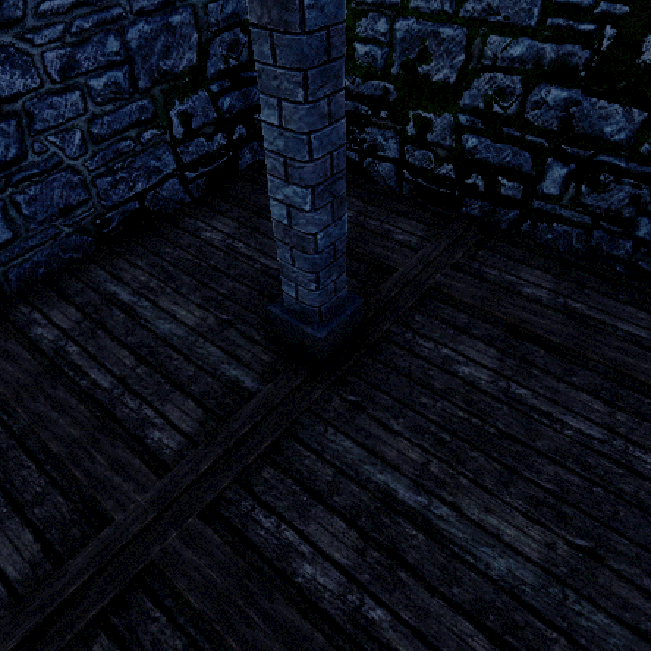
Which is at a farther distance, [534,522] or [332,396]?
[332,396]

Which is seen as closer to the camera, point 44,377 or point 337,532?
point 337,532

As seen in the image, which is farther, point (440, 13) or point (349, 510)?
point (440, 13)

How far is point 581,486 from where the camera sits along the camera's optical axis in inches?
113

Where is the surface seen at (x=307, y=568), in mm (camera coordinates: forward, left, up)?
(2599, 96, -1336)

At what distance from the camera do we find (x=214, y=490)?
2911mm

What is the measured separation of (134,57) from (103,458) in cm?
353

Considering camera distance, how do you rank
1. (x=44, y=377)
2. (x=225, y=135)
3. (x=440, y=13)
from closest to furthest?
(x=44, y=377), (x=440, y=13), (x=225, y=135)

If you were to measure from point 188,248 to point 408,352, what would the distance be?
2527 mm

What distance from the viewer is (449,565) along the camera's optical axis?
258 centimetres

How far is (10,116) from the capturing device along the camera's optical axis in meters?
3.79

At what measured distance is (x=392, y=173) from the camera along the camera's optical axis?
17.8 ft

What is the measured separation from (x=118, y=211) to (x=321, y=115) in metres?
3.18

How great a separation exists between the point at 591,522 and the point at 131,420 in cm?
302

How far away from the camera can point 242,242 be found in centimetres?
485

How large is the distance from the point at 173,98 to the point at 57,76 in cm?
112

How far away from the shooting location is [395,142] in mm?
5159

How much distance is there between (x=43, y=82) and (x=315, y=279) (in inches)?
113

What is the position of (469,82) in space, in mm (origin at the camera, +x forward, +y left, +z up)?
(4267, -1335, 2235)

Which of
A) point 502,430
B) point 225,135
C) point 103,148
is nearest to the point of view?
point 502,430

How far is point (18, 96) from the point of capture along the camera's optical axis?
12.4ft

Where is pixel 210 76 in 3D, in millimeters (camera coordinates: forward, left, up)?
(4981, 1209, 2633)

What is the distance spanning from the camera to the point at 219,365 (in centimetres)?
366
